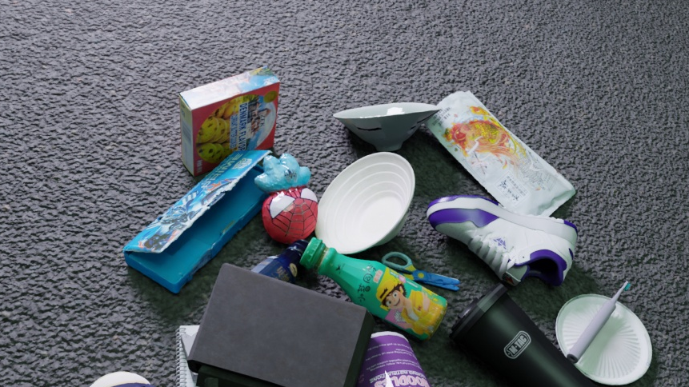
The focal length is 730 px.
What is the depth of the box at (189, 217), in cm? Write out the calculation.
Edges: (144, 275), (268, 151)
Physical size ≈ 24.7 cm
Apparent size = √((268 − 144)² + (275 − 151)²) = 175 px
Distance = focal length × physical size / apparent size = 730 × 24.7 / 175 = 103.0 cm
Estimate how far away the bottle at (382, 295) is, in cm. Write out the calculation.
Edges: (304, 249), (440, 323)
Physical size ≈ 21.5 cm
Apparent size = √((440 − 304)² + (323 − 249)²) = 155 px
Distance = focal length × physical size / apparent size = 730 × 21.5 / 155 = 101.3 cm
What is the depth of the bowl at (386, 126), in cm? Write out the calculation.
Edges: (336, 119), (440, 107)
Physical size ≈ 17.1 cm
Apparent size = √((440 − 336)² + (119 − 107)²) = 105 px
Distance = focal length × physical size / apparent size = 730 × 17.1 / 105 = 118.9 cm
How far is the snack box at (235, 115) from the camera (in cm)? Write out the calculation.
Edges: (269, 69), (193, 175)
Physical size ≈ 19.5 cm
Apparent size = √((269 − 193)² + (175 − 69)²) = 130 px
Distance = focal length × physical size / apparent size = 730 × 19.5 / 130 = 109.5 cm
